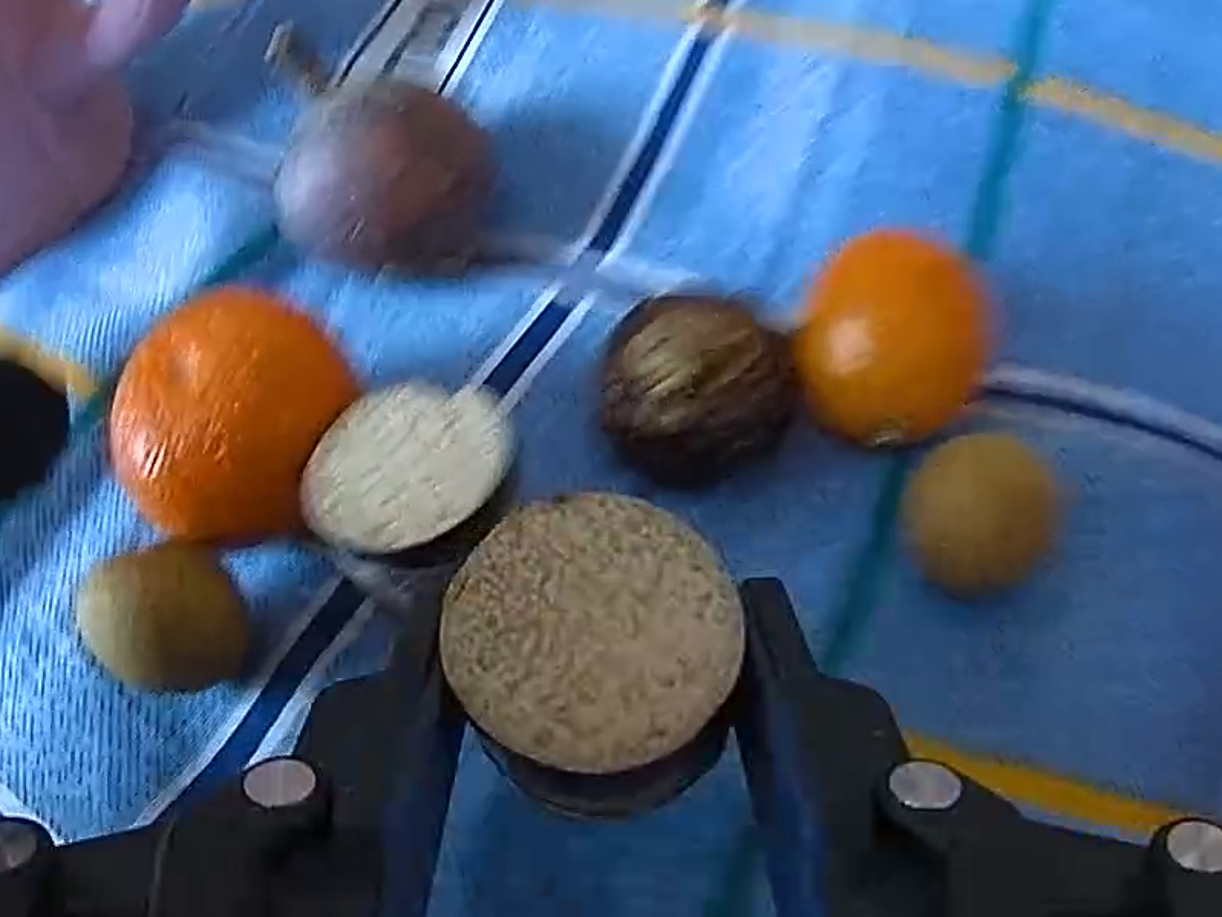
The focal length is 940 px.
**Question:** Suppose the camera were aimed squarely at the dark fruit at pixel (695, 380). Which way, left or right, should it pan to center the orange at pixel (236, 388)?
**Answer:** Left.

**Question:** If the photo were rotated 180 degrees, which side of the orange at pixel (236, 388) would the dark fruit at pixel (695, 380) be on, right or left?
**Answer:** Left.

